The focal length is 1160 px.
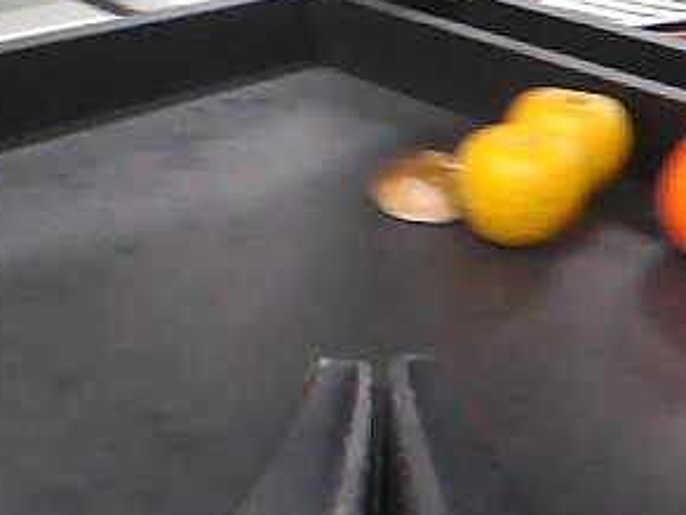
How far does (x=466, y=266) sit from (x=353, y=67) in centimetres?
35.8

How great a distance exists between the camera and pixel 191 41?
0.964m

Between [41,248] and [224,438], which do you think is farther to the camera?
[41,248]

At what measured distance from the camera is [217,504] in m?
0.528

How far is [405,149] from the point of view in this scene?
2.931ft

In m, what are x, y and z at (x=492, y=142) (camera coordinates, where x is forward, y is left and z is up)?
(0.746, -0.096, 0.075)

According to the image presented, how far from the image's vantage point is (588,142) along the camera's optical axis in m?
0.777

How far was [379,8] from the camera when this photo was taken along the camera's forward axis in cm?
99.9

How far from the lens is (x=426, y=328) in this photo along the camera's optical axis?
0.665m

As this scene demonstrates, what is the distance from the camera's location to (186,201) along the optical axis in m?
0.796

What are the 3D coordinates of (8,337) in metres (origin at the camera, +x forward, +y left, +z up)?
(0.638, 0.180, -0.042)

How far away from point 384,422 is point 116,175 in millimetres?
739

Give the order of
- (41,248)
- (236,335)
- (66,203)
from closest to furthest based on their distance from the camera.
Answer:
(236,335) < (41,248) < (66,203)

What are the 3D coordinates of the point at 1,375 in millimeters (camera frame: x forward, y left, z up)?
(608, 174, -59)

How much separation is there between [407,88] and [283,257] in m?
0.318

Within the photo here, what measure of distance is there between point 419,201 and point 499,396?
217mm

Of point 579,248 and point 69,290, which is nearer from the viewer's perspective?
point 69,290

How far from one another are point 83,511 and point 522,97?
53.0 centimetres

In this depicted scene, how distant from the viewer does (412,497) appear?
9.2cm

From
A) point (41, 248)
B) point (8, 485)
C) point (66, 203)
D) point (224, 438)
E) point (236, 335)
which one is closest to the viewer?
point (8, 485)

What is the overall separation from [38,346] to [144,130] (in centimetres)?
31.1

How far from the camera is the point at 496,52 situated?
0.923 meters

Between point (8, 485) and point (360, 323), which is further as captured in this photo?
point (360, 323)
